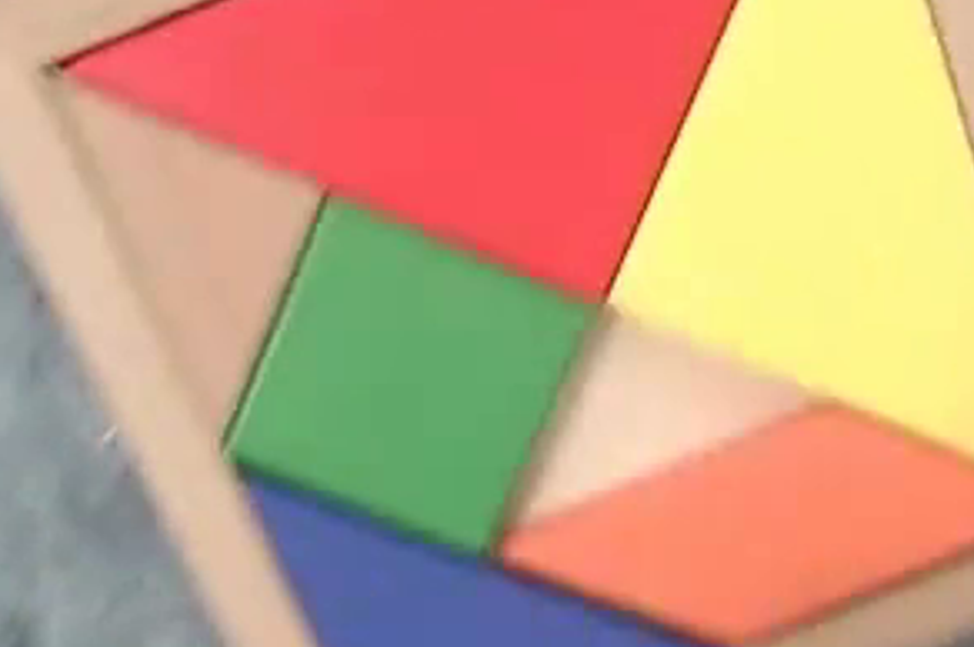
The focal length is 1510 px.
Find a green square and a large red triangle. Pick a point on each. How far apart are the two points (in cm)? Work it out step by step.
Green square: at (415, 381), depth ≈ 20.0 cm
Large red triangle: at (468, 25), depth ≈ 19.1 cm
Difference across the image ≈ 4.5 cm
Depth difference = 20.0 − 19.1 = 0.9 cm
Total distance = √(difference across the image² + depth difference²) = √(4.5² + 0.9²) = 4.6 cm
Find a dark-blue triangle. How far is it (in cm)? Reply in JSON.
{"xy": [435, 625], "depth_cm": 20.6}
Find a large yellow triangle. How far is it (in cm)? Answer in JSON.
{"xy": [848, 181], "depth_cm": 19.9}
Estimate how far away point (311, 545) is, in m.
0.20
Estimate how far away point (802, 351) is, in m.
0.20
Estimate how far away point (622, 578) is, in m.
0.21
